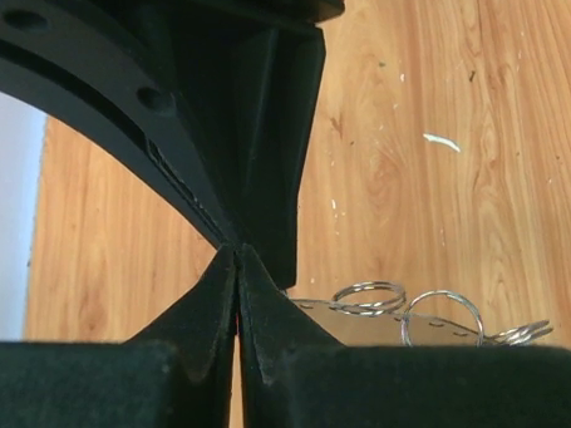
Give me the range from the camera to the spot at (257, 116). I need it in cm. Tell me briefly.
Approximately 14.6 centimeters.
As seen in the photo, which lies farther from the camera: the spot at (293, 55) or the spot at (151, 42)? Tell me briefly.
The spot at (293, 55).
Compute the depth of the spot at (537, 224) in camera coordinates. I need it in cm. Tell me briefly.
Around 39.6 centimeters.
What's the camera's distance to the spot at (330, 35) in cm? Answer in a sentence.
I'd estimate 52.7 centimeters.
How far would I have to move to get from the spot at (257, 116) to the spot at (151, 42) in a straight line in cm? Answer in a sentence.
It's about 4.2 centimeters.
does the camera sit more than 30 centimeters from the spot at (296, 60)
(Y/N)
N
